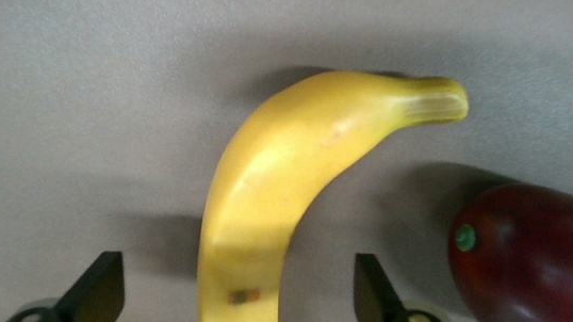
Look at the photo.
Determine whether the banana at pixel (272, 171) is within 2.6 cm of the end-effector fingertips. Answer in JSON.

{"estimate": false}

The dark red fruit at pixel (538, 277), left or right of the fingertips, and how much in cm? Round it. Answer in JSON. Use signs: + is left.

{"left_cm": -10}

